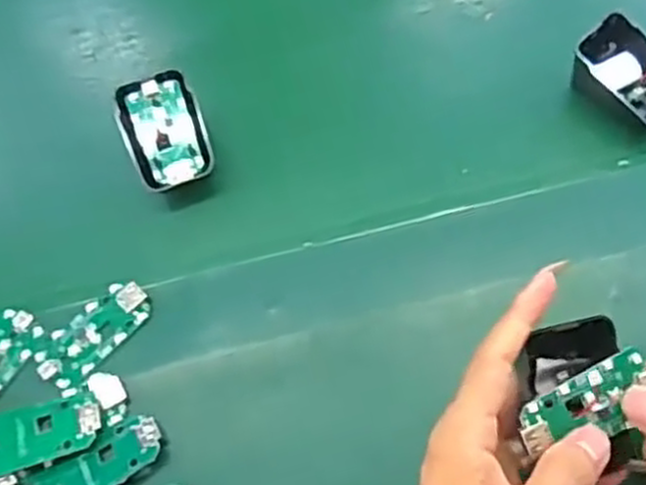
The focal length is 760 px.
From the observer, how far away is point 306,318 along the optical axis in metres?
0.42

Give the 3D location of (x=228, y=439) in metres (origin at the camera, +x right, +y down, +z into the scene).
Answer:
(-0.045, 0.098, 0.390)

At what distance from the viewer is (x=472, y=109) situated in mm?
774

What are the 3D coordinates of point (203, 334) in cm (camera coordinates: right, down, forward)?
(-6.1, 4.9, 41.6)

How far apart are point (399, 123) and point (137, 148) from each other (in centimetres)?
37.4

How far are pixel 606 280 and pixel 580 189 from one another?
6.3 cm

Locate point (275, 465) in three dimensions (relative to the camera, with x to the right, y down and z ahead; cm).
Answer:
(-2.2, 11.1, 38.6)

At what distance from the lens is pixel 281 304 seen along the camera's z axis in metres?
0.42

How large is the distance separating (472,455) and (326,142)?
19.69 inches

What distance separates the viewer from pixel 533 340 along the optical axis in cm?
31.2

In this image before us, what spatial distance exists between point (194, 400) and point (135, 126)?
167 millimetres

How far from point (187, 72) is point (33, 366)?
36.0cm

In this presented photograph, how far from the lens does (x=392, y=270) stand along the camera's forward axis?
433mm

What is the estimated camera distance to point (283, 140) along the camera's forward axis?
2.435 ft

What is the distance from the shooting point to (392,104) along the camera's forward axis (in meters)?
0.78

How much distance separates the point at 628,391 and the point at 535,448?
49mm

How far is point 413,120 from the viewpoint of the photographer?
2.557 feet

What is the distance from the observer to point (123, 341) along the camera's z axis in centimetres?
42.3
